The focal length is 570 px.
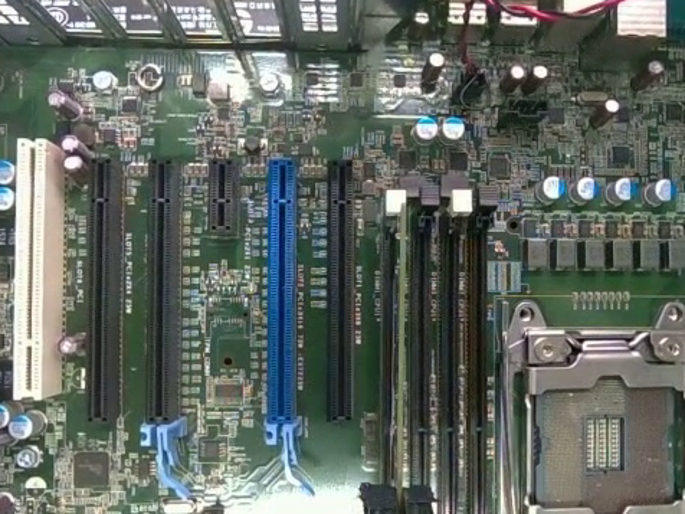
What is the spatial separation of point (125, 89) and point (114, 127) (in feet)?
0.046

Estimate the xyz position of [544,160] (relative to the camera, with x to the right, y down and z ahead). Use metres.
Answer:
(0.074, -0.035, 0.207)

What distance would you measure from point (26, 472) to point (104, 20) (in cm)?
15.6

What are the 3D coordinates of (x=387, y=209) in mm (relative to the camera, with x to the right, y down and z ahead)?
(15, -15, 188)

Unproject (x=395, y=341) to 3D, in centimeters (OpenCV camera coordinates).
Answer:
(1.9, 3.0, 20.0)

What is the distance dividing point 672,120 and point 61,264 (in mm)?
228

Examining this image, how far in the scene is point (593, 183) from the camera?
0.651ft

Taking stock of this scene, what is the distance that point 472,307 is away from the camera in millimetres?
201

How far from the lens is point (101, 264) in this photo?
199 millimetres

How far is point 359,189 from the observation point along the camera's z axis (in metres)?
0.206

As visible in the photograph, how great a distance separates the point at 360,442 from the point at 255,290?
0.066 m

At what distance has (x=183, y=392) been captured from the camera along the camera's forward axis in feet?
0.655

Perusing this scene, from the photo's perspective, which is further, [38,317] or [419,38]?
[419,38]

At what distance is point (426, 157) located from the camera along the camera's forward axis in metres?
0.207

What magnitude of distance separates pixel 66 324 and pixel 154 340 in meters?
0.033

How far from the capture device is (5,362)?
0.197 m

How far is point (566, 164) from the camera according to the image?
207 mm

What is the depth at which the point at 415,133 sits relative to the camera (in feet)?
0.662

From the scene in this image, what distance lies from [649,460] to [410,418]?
0.089m
